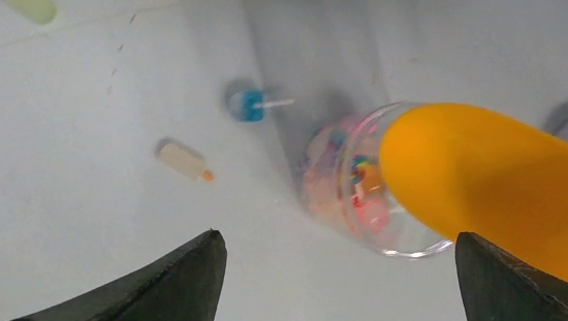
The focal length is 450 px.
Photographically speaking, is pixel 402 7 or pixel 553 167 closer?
pixel 553 167

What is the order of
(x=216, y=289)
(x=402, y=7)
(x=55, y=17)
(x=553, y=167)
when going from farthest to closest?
(x=402, y=7), (x=55, y=17), (x=553, y=167), (x=216, y=289)

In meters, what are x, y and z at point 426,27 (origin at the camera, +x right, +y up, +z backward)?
(0.108, 0.101, -0.332)

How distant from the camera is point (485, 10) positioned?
1.129ft

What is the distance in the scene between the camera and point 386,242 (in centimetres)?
22.8

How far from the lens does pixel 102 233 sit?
284 mm

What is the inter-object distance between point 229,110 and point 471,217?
179 millimetres

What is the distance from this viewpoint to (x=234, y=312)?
0.300 m

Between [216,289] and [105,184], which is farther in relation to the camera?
[105,184]

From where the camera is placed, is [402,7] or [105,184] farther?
[402,7]

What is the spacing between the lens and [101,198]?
0.284 m

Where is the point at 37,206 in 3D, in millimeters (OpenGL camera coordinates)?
(-142, -28, -277)

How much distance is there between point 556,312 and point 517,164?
0.108 m

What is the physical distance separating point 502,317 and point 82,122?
0.848 feet

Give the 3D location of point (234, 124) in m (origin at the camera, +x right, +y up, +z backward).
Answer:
(-0.031, 0.023, -0.302)

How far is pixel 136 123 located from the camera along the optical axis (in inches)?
11.37

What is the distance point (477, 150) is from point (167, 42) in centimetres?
20.4

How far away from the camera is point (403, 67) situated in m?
0.328

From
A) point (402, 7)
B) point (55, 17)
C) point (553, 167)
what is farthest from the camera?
point (402, 7)

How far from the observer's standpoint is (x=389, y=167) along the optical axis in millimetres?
191

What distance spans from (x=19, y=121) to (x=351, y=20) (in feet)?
0.715

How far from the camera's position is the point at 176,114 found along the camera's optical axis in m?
0.294

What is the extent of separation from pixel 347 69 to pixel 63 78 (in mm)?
178
